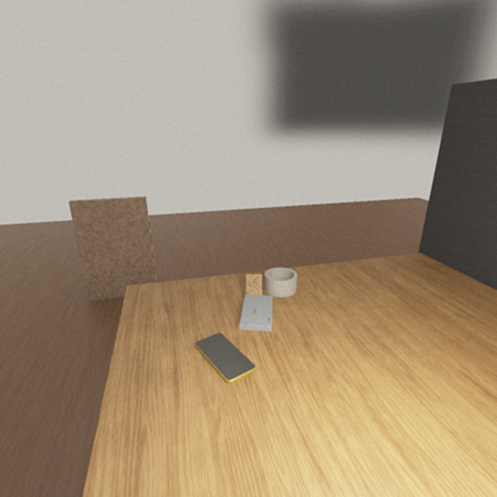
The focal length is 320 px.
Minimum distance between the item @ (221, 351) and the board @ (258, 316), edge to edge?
About 0.045 meters
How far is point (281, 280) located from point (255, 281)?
About 0.103 meters
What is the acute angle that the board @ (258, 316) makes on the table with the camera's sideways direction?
About 85°
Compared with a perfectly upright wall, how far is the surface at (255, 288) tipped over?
About 25°
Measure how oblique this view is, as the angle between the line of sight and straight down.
About 69°
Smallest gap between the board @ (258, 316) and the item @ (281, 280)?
About 0.020 meters
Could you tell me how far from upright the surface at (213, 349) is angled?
About 90°
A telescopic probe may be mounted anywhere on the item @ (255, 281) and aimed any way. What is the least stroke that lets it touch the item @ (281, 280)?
About 0.010 meters
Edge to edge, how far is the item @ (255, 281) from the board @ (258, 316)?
About 0.017 meters
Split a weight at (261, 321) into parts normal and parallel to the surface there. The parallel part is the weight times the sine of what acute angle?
About 2°
